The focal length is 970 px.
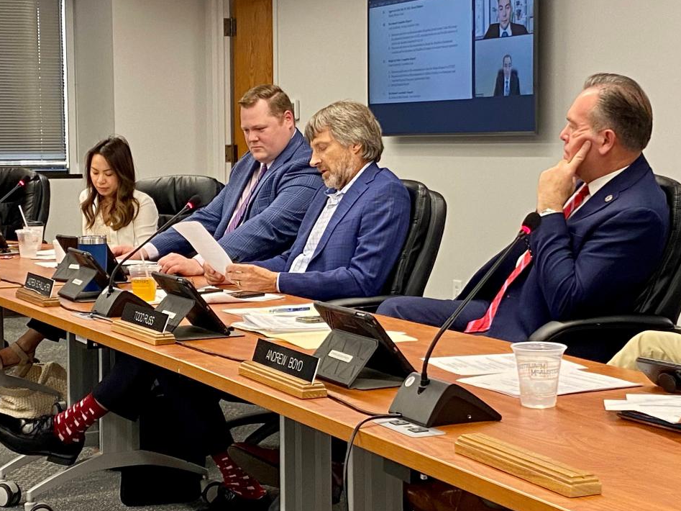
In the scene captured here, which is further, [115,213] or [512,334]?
[115,213]

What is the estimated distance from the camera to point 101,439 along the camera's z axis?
263 cm

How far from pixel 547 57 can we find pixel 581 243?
2.11 metres

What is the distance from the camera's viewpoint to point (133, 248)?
387 cm

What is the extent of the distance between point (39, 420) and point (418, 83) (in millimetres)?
2876

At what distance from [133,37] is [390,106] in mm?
2202

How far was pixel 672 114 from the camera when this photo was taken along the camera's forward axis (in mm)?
3836

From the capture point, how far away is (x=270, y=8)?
6146 mm

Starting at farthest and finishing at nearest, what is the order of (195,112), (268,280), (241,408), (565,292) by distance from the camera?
(195,112) > (241,408) > (268,280) > (565,292)

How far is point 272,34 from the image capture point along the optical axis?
612cm

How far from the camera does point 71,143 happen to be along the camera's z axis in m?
6.80

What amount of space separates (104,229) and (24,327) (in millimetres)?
1876

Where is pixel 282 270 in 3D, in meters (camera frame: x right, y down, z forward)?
(-0.20, 0.05, 3.29)

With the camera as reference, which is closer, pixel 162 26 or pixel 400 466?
pixel 400 466

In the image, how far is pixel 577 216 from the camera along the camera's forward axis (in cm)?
246

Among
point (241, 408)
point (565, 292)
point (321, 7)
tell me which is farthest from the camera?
point (321, 7)

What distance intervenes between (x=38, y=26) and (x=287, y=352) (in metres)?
5.61

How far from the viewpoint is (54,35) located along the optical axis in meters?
6.68

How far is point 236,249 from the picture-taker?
3.38m

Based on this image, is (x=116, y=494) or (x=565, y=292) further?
(x=116, y=494)

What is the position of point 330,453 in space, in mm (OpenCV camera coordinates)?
(-18, 359, 1767)

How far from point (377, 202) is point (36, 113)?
443 centimetres

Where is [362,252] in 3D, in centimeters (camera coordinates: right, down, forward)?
(6, -1, 291)
